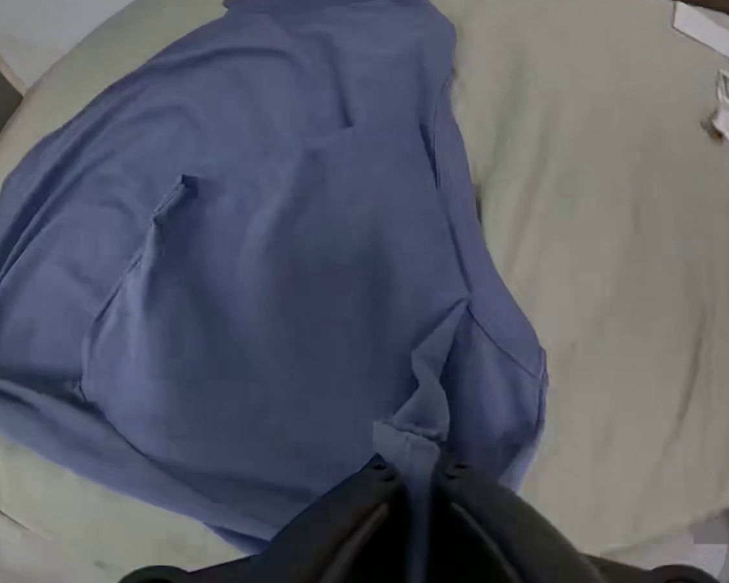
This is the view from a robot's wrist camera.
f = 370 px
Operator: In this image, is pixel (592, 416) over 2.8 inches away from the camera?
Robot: Yes.
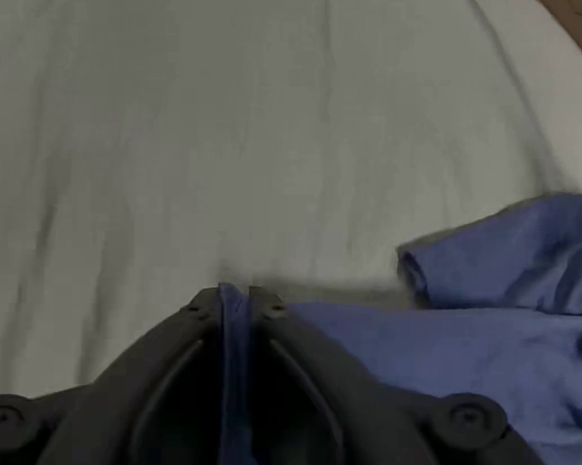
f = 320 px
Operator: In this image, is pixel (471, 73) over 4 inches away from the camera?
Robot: Yes.
